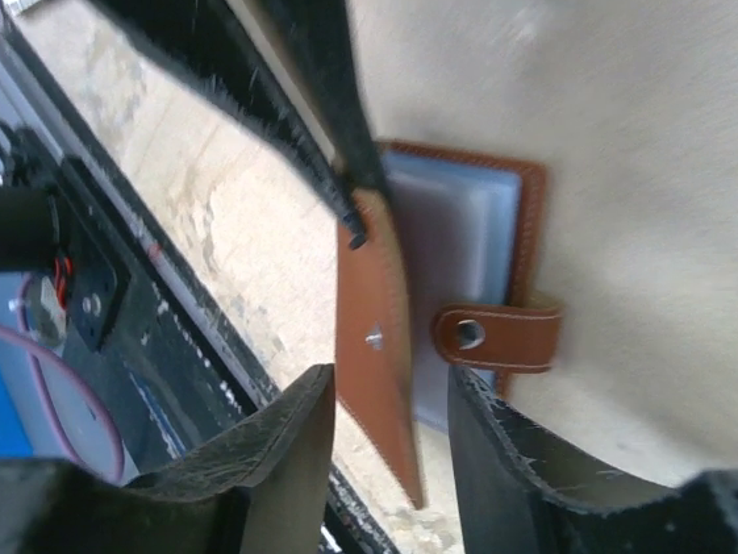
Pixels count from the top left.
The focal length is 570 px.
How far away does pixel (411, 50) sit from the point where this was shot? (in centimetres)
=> 22.1
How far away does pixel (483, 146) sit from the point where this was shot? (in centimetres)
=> 20.2
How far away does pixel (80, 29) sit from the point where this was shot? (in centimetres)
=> 40.6
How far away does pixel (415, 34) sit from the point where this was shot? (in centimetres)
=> 21.9
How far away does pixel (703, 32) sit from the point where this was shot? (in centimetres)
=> 15.4
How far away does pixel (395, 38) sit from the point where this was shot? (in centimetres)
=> 22.5
